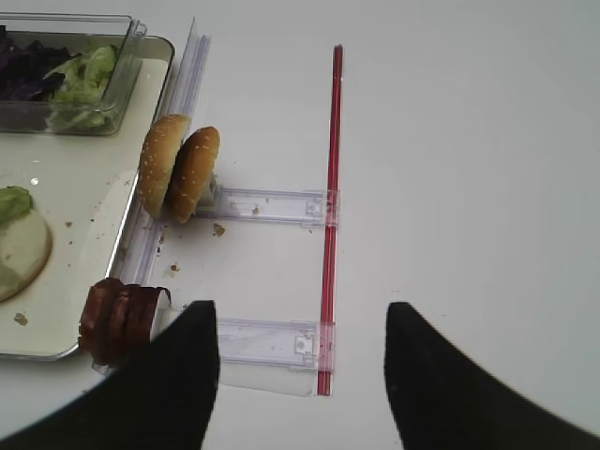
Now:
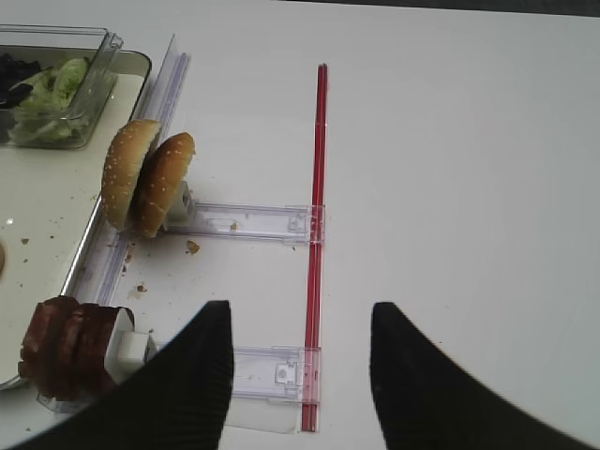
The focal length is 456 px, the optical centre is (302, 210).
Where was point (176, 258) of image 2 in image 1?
[205, 240]
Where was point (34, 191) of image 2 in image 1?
[73, 177]
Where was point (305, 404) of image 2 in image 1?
[320, 371]
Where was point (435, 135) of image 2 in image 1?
[446, 119]
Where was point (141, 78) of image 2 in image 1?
[165, 63]
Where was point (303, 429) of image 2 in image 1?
[318, 393]
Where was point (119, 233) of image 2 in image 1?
[153, 217]
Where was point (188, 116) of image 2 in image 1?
[211, 100]
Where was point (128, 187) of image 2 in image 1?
[163, 182]
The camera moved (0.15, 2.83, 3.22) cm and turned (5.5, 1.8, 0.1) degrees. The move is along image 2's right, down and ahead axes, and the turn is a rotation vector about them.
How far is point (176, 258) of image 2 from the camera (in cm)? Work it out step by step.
Same point in image 1: (205, 240)
Lens distortion: small
Corrected for the turn = (205, 240) rotated by (-5.5, -1.8, -0.1) degrees = (189, 285)
Parallax in y = 285 - 258 = 27 px
Pixels from centre = 285 - 210 = 75 px
Depth = (focal length * move down - pixels from centre * move ahead) / parallax = (456 * 2.83 - 75 * 3.22) / 27 = (1290.48 - 241.5) / 27 = 1048.98 / 27 = 38.9 cm
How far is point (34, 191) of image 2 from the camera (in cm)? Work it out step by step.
Same point in image 1: (73, 177)
Lens distortion: small
Corrected for the turn = (73, 177) rotated by (-5.5, -1.8, -0.1) degrees = (55, 221)
Parallax in y = 221 - 191 = 30 px
Pixels from centre = 221 - 210 = 11 px
Depth = (focal length * move down - pixels from centre * move ahead) / parallax = (456 * 2.83 - 11 * 3.22) / 30 = (1290.48 - 35.42) / 30 = 1255.06 / 30 = 41.8 cm
